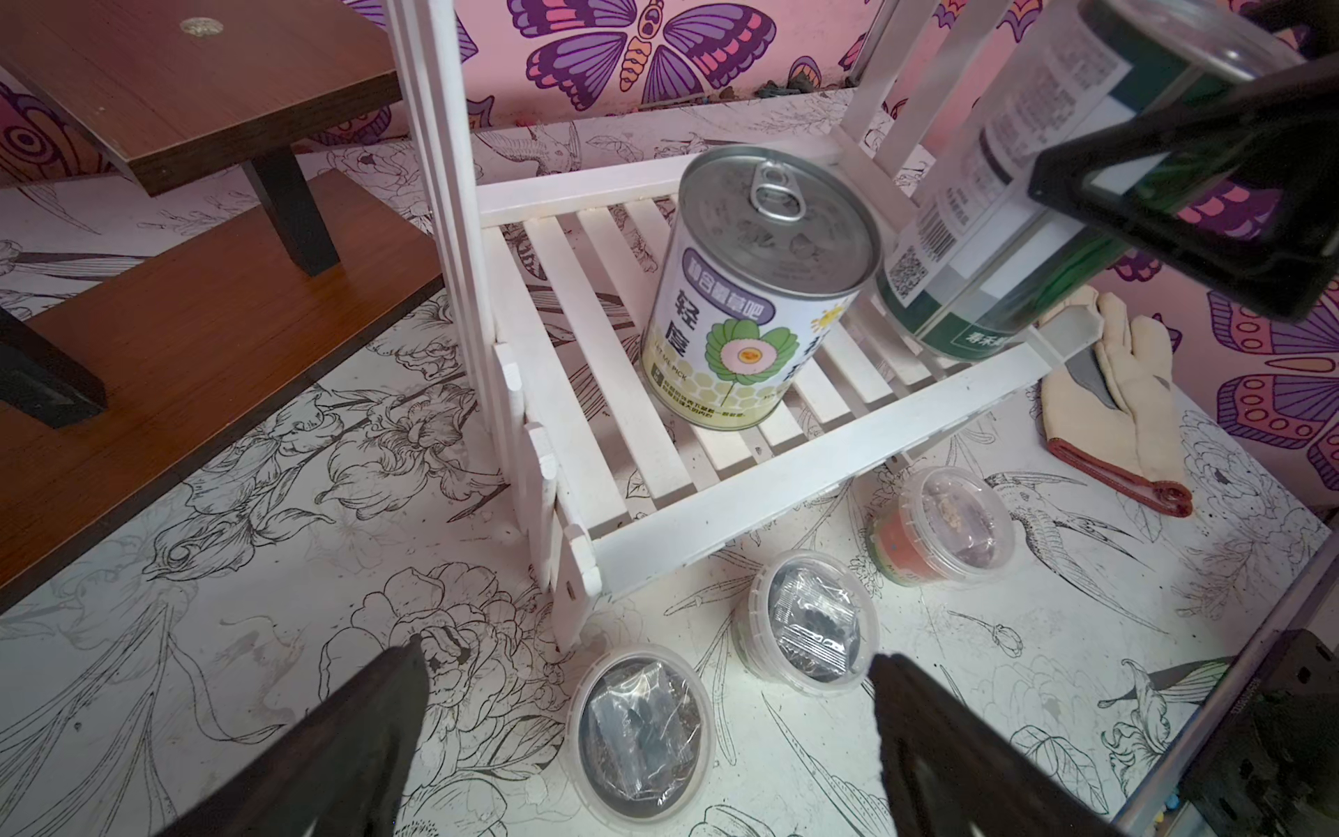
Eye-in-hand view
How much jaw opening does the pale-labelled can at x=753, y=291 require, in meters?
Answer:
0.066 meters.
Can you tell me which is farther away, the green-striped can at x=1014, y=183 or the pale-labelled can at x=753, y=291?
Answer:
The green-striped can.
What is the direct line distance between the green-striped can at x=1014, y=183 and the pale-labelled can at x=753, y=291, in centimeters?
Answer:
11.7 centimeters.
